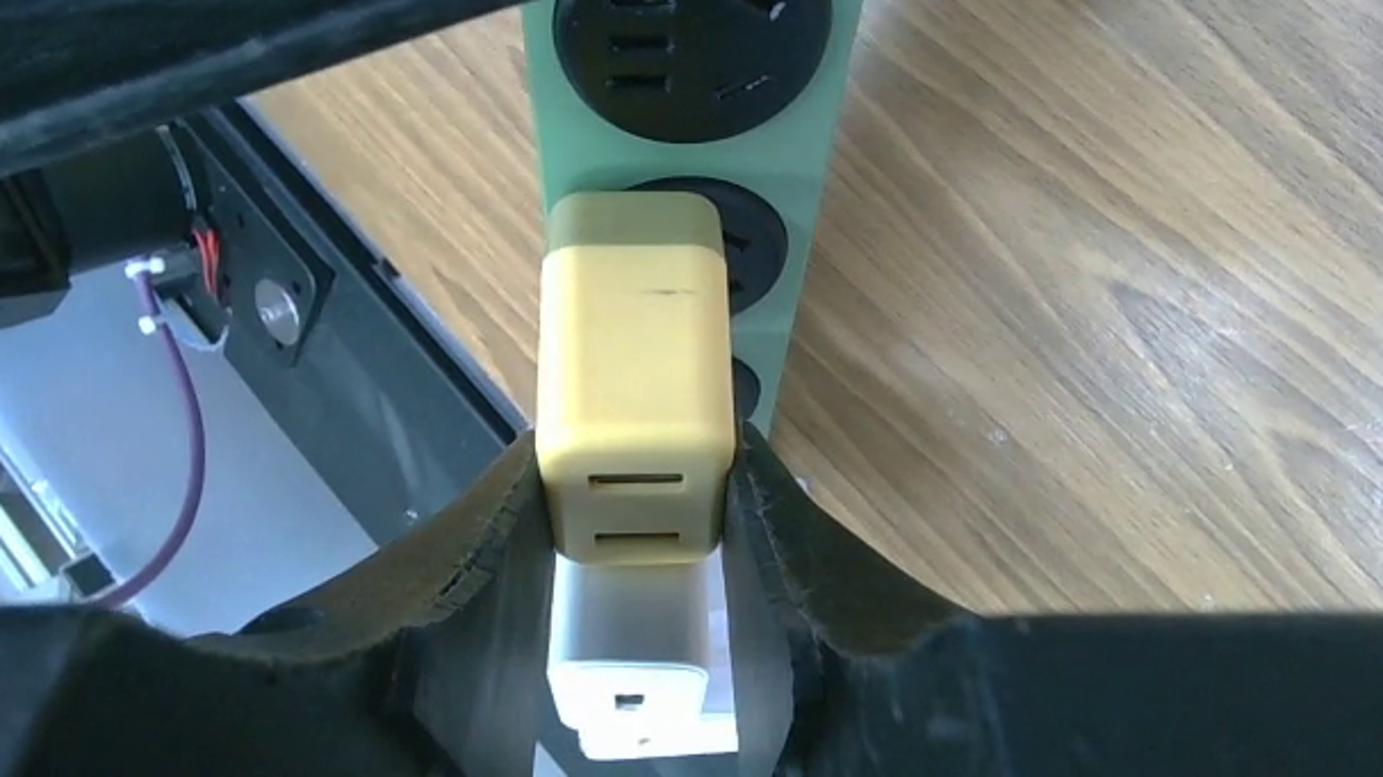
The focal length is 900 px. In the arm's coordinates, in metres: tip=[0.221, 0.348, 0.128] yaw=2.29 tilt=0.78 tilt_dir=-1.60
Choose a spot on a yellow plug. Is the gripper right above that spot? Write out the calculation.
Yellow plug: at (636, 377)
Spot straight below the gripper: (757, 368)
Offset right in the image ≈ 0.013 m (measured in the arm's xy plane; from this camera angle, the point appears left of the landing spot)
Offset up in the image ≈ 0.021 m
Image right, in the arm's axes = (cos(yaw), sin(yaw)) = (cos(2.29), sin(2.29)) = (-0.659, 0.752)
Image up, in the arm's axes = (-sin(yaw), cos(yaw)) = (-0.752, -0.659)
Move = offset right · image right + offset up · image up = 0.013 · (-0.659, 0.752) + 0.021 · (-0.752, -0.659) = (-0.024, -0.004) m
New position = tip + move = (0.221, 0.348) + (-0.024, -0.004) = (0.197, 0.344) m
Length of the move = √((-0.024)² + (-0.004)²) = 0.024 m
Lined up (within 0.02 m)? 0.024 ≥ 0.02, so no
